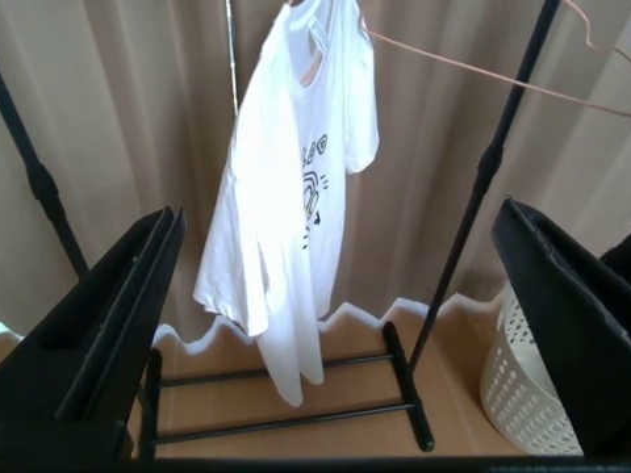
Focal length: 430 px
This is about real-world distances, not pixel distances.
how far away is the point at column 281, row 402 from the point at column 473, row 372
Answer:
That's roughly 0.59 m.
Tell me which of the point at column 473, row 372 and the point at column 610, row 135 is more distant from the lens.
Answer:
The point at column 473, row 372 is deeper.
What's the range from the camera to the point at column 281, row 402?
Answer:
About 1.22 m.
